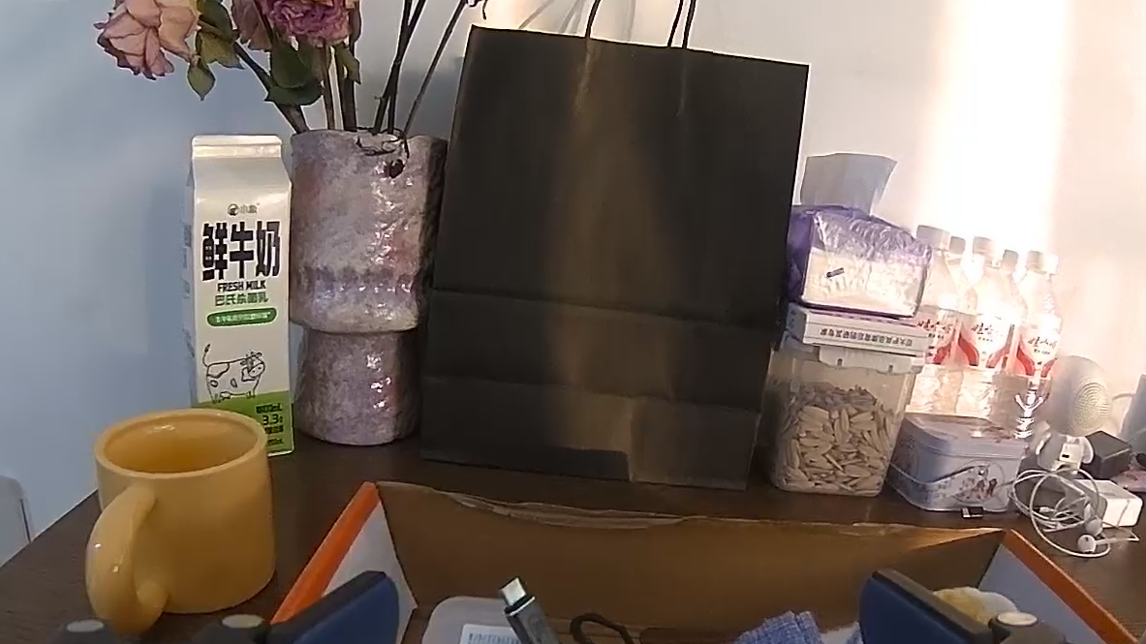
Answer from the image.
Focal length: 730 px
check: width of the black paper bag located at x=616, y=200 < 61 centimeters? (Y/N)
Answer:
Y
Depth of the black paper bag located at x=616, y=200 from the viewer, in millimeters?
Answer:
514 millimeters
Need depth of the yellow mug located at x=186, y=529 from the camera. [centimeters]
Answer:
28.7 centimeters
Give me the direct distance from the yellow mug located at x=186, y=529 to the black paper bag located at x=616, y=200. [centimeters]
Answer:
36.3 centimeters
